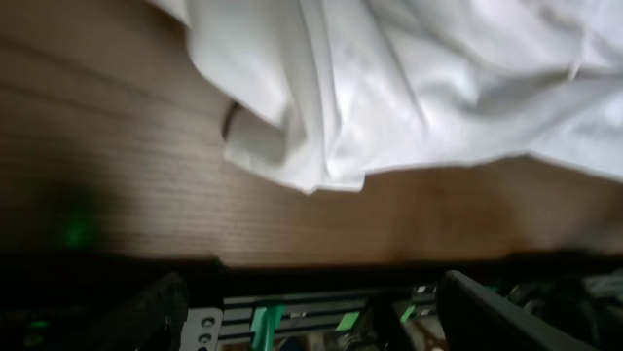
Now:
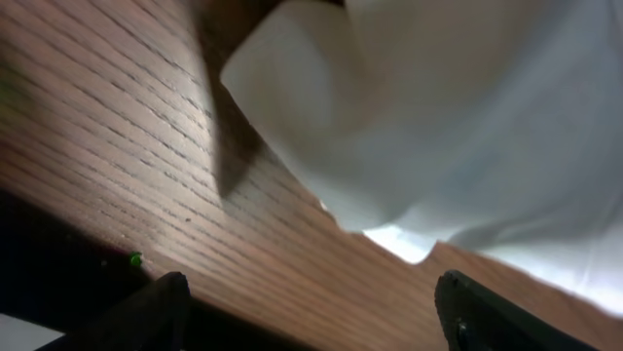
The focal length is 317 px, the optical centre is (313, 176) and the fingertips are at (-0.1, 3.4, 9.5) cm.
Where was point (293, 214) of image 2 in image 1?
[286, 197]
